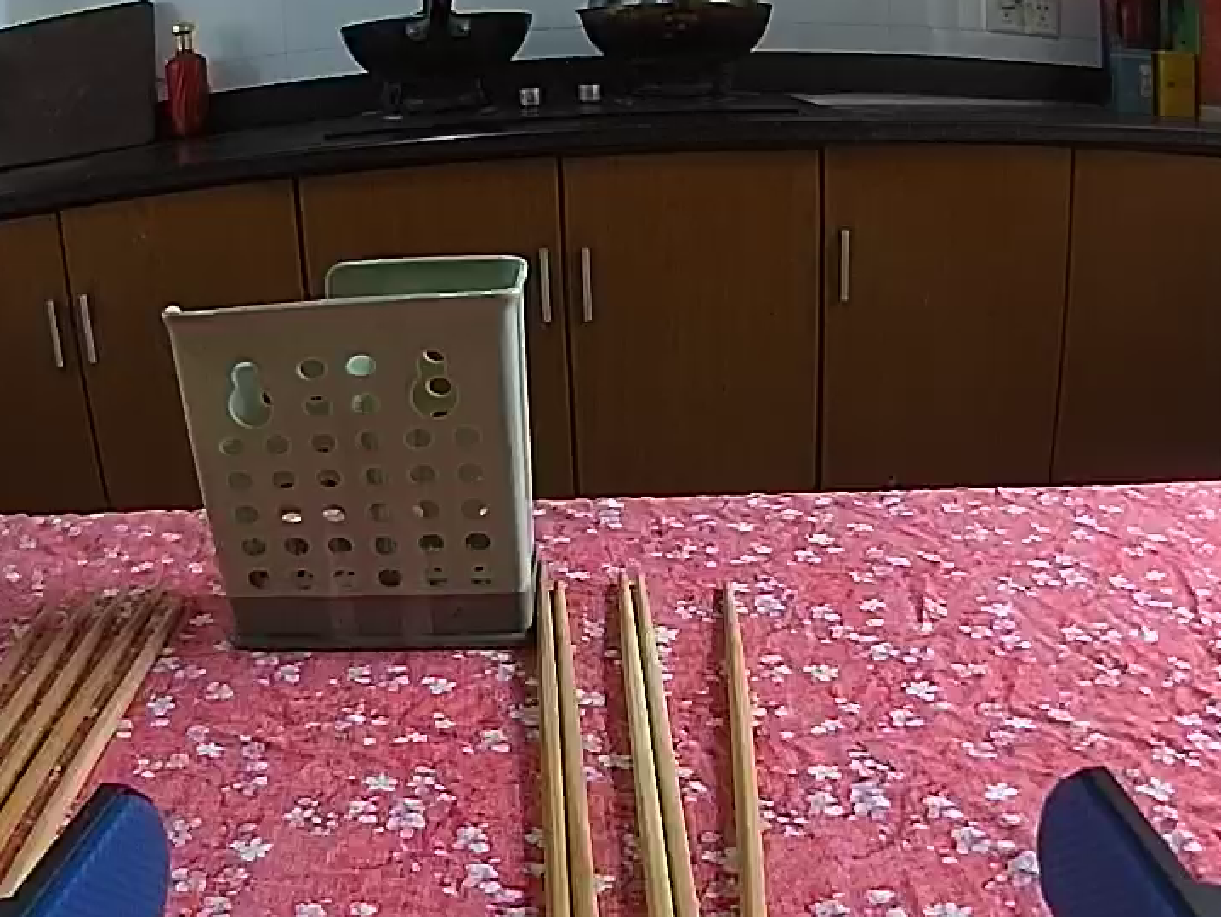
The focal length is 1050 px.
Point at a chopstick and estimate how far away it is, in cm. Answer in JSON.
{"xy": [565, 659], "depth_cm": 39.8}
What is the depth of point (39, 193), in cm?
139.8
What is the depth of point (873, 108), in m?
1.626
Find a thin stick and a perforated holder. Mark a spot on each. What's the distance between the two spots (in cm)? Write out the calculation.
Thin stick: at (658, 705), depth ≈ 36.9 cm
Perforated holder: at (356, 429), depth ≈ 38.0 cm
Offset across the image ≈ 14.8 cm
Depth offset = 38.0 - 36.9 = 1.1 cm
Distance = √(offset across the image² + depth offset²) = √(14.8² + 1.1²) = 14.8 cm
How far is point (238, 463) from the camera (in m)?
0.386
